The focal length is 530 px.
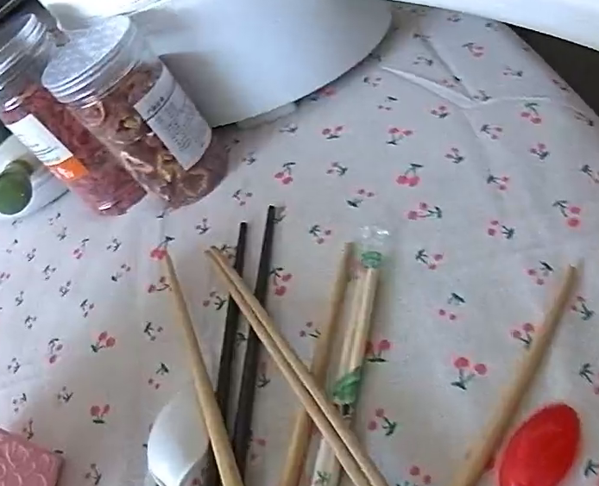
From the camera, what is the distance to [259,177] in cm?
32.4

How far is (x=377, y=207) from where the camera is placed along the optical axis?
0.279m

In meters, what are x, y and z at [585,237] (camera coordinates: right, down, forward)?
(0.134, -0.011, 0.227)

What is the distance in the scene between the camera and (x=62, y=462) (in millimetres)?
247

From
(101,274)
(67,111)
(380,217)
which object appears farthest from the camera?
(101,274)

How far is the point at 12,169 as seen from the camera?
327 mm

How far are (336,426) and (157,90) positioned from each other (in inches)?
7.78

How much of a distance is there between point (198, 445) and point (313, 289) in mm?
93

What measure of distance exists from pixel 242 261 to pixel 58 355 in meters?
0.128

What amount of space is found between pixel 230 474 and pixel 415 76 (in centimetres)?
26.8

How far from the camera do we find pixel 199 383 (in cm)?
24.0

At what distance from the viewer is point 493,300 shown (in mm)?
225

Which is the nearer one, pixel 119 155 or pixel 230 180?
pixel 119 155

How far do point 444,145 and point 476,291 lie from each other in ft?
0.324

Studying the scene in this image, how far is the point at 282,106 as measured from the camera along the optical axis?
1.148 ft

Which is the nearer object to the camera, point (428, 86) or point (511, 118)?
point (511, 118)

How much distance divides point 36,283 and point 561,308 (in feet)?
1.073

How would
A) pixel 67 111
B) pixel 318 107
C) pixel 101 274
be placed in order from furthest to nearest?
1. pixel 318 107
2. pixel 101 274
3. pixel 67 111

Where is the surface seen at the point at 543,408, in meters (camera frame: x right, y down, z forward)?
(0.097, 0.059, 0.186)

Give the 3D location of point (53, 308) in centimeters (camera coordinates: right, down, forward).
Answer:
(-15.9, 3.7, 32.1)

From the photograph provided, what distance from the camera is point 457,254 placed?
0.245 metres

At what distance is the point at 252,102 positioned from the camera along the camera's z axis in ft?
1.092

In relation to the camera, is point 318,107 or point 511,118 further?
point 318,107
